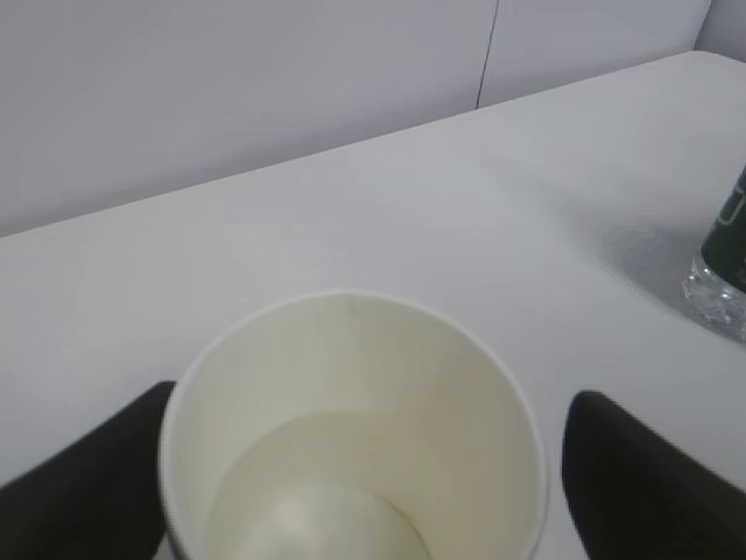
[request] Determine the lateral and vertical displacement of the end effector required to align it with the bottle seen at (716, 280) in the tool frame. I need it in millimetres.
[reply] 158 millimeters right / 33 millimeters down
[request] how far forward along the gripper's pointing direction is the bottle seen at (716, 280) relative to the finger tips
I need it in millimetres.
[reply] 150 millimeters
